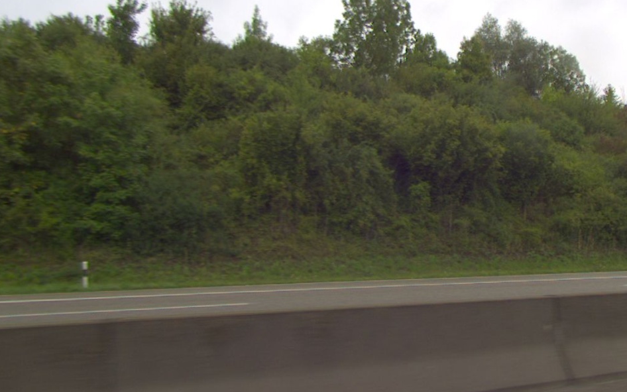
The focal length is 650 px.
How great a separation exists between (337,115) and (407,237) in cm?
727

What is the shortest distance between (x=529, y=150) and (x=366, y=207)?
37.6 feet

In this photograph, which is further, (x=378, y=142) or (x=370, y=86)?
(x=370, y=86)

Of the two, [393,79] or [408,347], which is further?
[393,79]

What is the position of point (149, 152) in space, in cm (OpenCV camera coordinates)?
(-760, -194, 3192)

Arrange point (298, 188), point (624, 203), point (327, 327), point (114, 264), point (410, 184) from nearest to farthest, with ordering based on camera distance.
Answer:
point (327, 327), point (114, 264), point (298, 188), point (410, 184), point (624, 203)

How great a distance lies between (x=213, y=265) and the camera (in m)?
27.3

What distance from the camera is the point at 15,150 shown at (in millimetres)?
26281

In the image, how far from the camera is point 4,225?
26.5m

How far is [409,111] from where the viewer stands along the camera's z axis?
35.8 m

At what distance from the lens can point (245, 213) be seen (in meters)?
30.5

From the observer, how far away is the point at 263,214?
3084 centimetres

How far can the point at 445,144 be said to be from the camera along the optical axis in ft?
110

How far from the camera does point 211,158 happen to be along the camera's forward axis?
33.9 metres

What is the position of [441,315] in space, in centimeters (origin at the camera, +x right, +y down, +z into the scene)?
(112, 100, 558)

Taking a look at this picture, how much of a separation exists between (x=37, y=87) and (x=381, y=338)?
26123 mm

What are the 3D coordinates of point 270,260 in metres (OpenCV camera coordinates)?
(-1.76, 2.63, 28.14)

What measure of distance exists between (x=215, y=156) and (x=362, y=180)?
7.86 m

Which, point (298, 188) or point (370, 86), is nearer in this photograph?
point (298, 188)

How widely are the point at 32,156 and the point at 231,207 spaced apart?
836 cm

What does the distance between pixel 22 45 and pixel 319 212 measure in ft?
46.5

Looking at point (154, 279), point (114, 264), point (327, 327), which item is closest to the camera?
point (327, 327)

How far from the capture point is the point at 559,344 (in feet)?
19.6
